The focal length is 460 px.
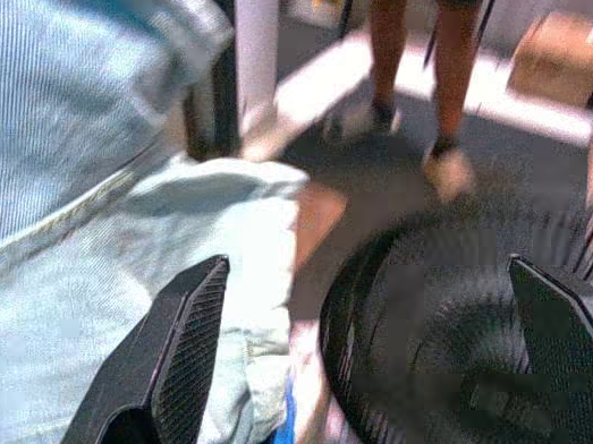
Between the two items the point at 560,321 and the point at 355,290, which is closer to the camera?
the point at 560,321

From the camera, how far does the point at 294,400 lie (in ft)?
0.973

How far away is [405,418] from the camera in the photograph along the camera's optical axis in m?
0.409

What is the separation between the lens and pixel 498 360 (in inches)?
13.53

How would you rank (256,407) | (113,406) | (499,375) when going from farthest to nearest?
(499,375) → (256,407) → (113,406)

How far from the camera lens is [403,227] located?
34.4cm

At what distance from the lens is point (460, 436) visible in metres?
0.384

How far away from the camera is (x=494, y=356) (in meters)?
0.345

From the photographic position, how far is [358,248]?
36.5cm

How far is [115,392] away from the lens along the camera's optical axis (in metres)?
0.071

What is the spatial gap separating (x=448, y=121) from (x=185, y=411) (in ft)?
3.966

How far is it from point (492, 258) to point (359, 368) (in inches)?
6.49

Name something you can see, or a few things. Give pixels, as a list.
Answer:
- hanging garment [78,223]

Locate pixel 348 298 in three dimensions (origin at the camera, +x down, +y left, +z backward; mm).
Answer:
(65, -45, -392)

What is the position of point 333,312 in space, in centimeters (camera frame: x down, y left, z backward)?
(7.8, -3.3, -40.0)

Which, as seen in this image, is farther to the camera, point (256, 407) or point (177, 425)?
point (256, 407)

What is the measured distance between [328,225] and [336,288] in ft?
2.266

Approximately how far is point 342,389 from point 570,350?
0.372 meters
